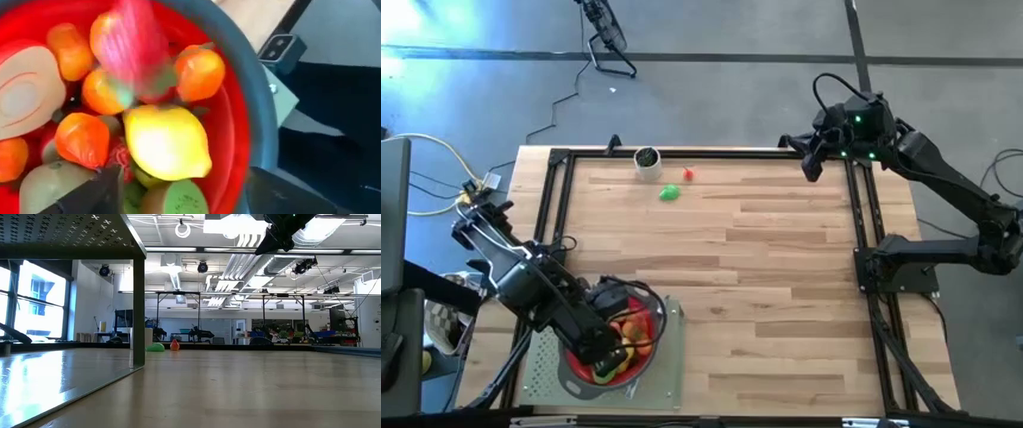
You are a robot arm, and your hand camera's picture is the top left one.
Q: Is pixel (x=10, y=192) less than 0.4m from the camera? True or false?
A: True.
Q: Is the fruit at (x=163, y=141) less than 0.07m from the camera? True or false?
A: False.
Q: Is pixel (x=349, y=11) less than 0.78m from the camera? True or false?
A: False.
Q: Is pixel (x=206, y=130) less than 0.41m from the camera? True or false?
A: True.
Q: Is pixel (x=81, y=144) less than 0.4m from the camera? True or false?
A: True.
